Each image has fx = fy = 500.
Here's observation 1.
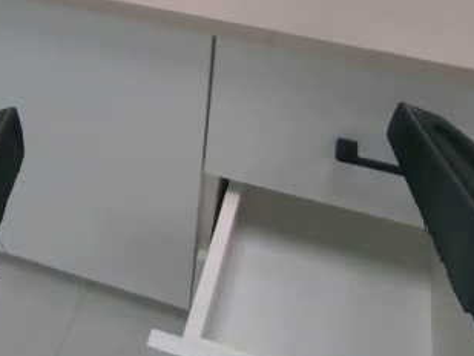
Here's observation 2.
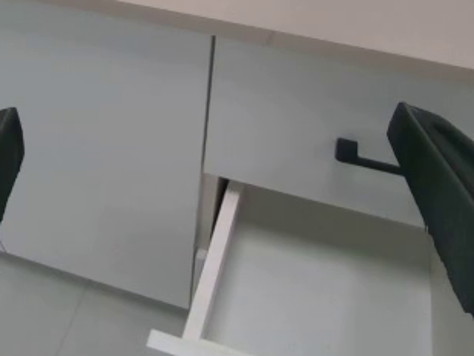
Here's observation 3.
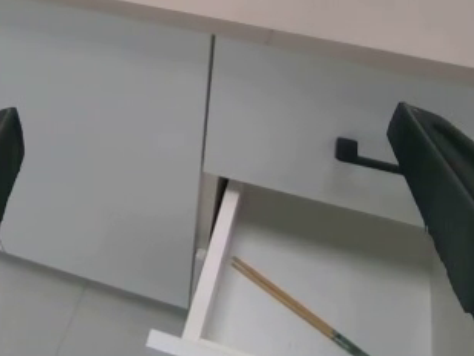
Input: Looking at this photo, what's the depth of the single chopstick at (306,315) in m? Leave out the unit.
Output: 0.709
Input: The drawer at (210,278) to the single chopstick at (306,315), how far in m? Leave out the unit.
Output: 0.197
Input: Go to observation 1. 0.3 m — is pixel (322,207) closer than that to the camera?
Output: No
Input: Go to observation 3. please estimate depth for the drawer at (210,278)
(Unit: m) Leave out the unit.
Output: 0.571
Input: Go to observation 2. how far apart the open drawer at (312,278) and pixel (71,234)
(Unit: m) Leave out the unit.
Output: 0.390
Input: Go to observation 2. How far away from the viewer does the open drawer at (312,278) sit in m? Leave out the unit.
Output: 0.744
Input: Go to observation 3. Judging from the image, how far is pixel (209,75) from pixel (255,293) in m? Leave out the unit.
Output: 0.355
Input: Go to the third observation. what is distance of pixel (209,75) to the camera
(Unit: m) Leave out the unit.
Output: 0.479
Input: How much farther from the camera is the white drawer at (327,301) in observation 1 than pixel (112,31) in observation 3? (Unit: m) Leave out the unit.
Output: 0.281
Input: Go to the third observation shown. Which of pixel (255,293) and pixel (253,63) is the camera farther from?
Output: pixel (255,293)
